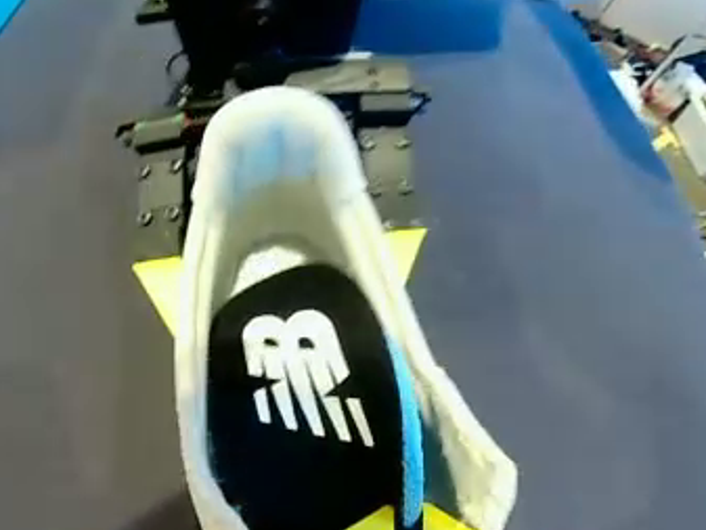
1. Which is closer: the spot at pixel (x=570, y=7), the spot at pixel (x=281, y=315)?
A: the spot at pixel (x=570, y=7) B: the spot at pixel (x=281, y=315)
B: the spot at pixel (x=281, y=315)
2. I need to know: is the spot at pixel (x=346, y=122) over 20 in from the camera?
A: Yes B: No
B: No
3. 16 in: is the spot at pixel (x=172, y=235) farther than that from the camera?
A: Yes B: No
B: No
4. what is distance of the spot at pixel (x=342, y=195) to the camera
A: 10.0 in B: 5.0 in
B: 5.0 in
